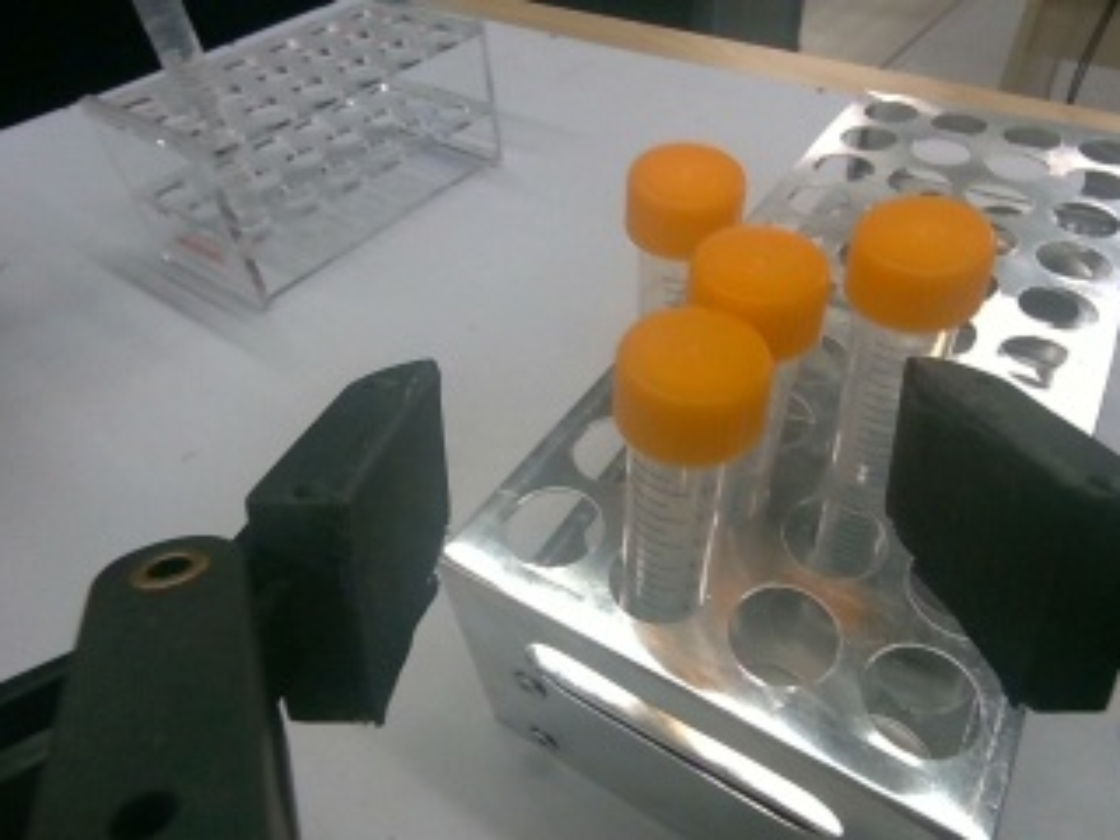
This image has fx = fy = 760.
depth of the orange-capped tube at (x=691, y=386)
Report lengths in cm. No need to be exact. Estimated at 10 centimetres.
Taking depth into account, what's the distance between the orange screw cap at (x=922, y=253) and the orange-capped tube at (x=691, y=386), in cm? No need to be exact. About 4 centimetres apart.
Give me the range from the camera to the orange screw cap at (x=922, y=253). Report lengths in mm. 110 millimetres from the camera.
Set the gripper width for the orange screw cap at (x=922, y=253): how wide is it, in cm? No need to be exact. 2 centimetres, roughly.
